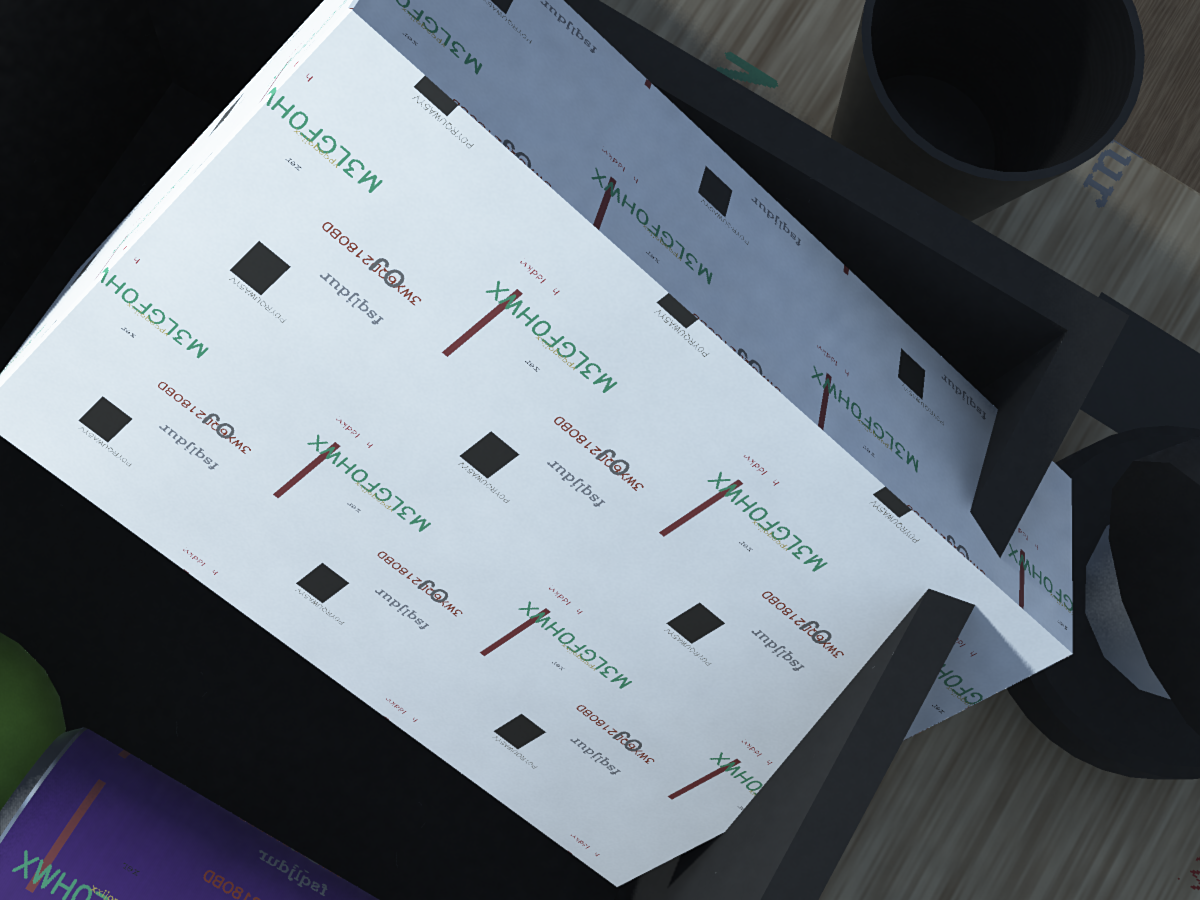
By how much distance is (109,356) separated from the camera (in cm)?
41.0

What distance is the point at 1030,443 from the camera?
415mm

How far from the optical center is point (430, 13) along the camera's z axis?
35.9cm

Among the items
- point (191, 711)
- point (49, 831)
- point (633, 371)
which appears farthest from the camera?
point (191, 711)

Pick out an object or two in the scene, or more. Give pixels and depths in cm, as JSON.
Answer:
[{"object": "box", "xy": [532, 423], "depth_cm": 39.8}]

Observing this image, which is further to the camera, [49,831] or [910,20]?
[910,20]

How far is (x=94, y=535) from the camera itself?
602 mm

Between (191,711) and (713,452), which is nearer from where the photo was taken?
(713,452)

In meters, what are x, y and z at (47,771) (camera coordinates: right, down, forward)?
(-0.146, 0.085, 0.472)

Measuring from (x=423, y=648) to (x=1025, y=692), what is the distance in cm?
24.8

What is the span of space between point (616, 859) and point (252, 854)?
9.9cm

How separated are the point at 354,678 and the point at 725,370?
5.78 inches

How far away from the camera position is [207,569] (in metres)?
0.45

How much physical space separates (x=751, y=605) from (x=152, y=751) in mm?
258

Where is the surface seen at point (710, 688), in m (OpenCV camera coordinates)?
(0.027, 0.059, 0.441)

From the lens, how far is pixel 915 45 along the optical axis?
0.64 metres

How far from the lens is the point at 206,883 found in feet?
1.55

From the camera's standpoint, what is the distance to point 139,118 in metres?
0.62
